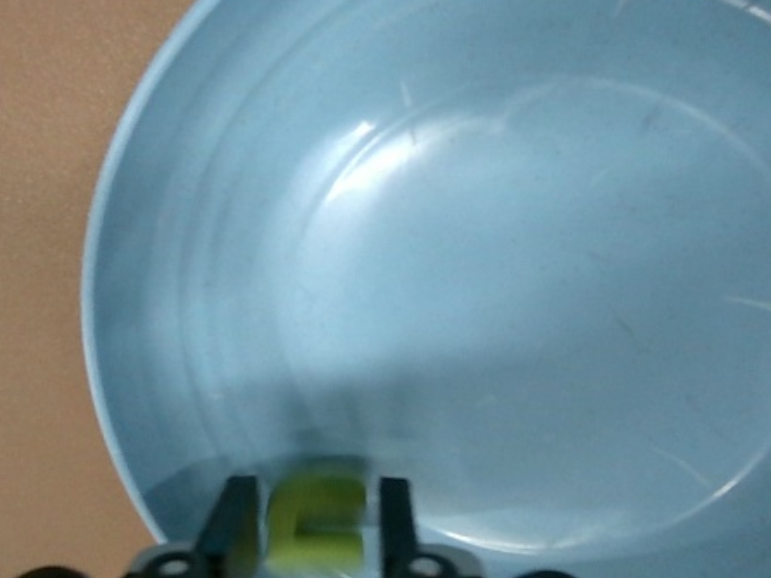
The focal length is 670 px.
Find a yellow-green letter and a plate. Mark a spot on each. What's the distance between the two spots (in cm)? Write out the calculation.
Yellow-green letter: pixel (316, 516), depth ~ 15.1 cm
Plate: pixel (542, 211), depth ~ 14.4 cm
Gap across the image ~ 8.4 cm
Depth gap = 15.1 - 14.4 = 0.7 cm
Straight-line distance = sqrt(gap across the image**2 + depth gap**2) = sqrt(8.4**2 + 0.7**2) = 8.4 cm
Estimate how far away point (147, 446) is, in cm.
15.7
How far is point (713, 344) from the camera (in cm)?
14.8
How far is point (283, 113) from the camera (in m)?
0.14
